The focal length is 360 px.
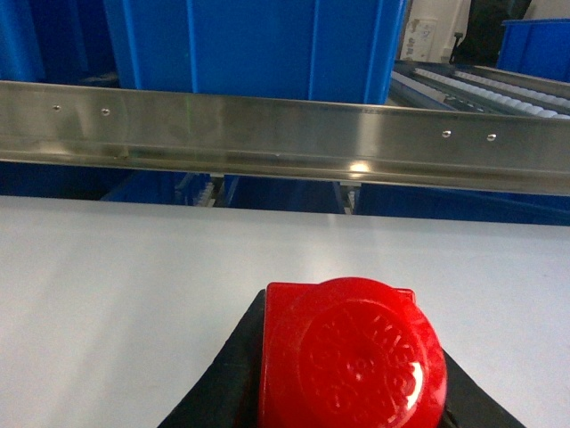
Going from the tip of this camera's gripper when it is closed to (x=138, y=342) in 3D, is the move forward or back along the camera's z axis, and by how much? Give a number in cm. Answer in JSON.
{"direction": "forward", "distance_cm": 25.9}

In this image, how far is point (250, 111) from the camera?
41.5 cm

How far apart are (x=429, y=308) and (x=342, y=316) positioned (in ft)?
1.298

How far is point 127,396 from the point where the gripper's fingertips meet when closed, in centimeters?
29.9

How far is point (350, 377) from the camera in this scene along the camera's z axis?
0.063 metres

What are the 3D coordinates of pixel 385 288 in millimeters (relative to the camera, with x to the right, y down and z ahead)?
(18, 13, 67)

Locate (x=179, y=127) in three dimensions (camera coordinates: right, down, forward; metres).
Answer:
(-0.134, -0.113, 0.427)

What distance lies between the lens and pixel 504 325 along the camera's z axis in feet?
1.341

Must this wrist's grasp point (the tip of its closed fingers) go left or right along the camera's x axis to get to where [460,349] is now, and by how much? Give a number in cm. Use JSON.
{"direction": "right", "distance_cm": 17.1}

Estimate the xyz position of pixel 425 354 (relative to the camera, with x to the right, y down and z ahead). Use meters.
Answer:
(0.023, 0.023, 0.061)

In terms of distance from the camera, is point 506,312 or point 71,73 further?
point 71,73

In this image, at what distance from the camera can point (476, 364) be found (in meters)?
0.367

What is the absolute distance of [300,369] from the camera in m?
0.062

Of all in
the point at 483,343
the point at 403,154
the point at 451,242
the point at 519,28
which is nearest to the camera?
the point at 483,343

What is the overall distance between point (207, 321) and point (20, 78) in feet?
1.164

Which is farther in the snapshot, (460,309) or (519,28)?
(519,28)

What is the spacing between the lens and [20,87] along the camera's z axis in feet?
1.322

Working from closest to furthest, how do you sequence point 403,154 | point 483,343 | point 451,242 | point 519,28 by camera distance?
point 483,343, point 403,154, point 451,242, point 519,28

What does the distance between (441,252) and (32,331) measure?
49.6 centimetres

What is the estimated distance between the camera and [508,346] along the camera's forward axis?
0.386 metres

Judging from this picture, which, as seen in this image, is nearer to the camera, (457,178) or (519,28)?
(457,178)

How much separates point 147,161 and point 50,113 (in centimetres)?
11.8

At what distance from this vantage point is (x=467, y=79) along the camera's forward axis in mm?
1103

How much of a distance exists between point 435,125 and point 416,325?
0.415m

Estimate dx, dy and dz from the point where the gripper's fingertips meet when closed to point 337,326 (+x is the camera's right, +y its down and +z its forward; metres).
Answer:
(-0.001, -0.004, -0.038)

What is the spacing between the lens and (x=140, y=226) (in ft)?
1.645

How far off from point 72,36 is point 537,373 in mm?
693
